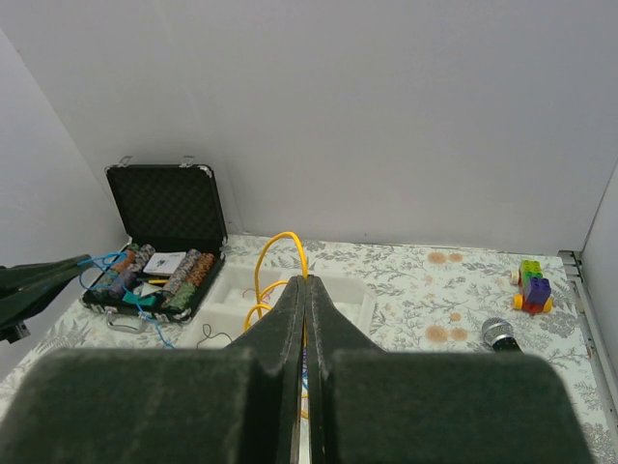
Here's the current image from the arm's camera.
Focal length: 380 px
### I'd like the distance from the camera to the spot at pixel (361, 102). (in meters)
0.721 m

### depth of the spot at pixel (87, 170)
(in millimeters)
1019 mm

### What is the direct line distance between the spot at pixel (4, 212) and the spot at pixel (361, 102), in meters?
0.802 m

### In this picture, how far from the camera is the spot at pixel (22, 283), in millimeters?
344 mm

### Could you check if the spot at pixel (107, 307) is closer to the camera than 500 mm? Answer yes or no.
no

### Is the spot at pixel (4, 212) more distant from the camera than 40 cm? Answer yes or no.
yes

